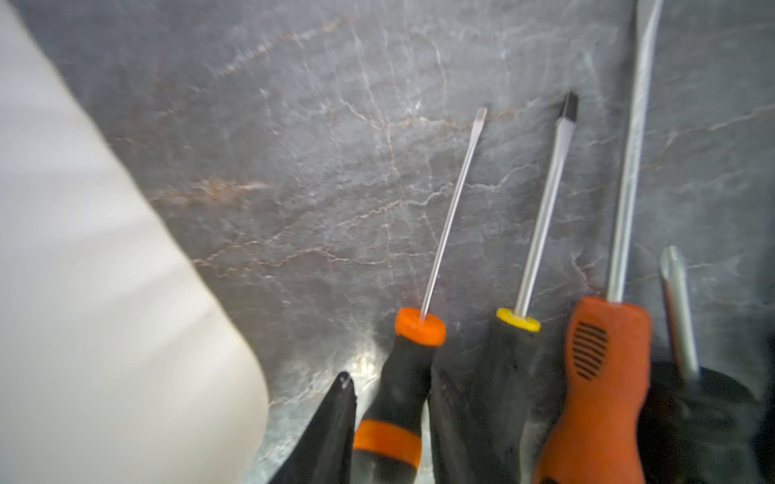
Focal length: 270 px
> what in-plane offset gets the end effector aligned with the screwdriver at (386, 442) in the wrist cam view
left 1 millimetre and down 9 millimetres
